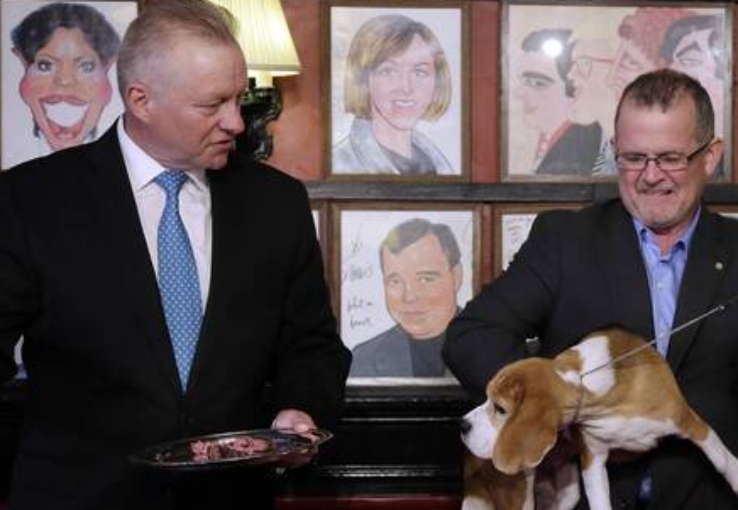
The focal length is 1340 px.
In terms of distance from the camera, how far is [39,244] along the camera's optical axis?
242 centimetres

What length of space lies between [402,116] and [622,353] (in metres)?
1.74

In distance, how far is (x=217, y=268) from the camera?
2.48 m

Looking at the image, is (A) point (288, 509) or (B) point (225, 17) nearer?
(B) point (225, 17)

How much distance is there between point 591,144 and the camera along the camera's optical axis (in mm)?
3946

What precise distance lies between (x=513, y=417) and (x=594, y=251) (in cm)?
44

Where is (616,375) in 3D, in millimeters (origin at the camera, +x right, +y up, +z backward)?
(425, -206, -2288)

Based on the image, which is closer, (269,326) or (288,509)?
(269,326)

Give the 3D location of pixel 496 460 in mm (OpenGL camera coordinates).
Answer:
(214, -343, -2232)

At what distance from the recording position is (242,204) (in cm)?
259

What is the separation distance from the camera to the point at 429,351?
12.8 ft

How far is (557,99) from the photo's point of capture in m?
3.94

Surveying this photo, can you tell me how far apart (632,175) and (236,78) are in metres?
0.74

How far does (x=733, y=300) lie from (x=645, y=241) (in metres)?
0.23

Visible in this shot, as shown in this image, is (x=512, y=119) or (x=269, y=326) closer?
(x=269, y=326)

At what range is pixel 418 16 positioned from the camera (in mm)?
3914

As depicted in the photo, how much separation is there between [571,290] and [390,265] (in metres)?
1.43

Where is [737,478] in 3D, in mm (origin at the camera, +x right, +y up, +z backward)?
(653, -396, -2364)

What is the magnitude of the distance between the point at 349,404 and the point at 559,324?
1362 millimetres

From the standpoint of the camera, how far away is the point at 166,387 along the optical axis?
2.41m

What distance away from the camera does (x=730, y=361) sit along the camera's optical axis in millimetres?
2483
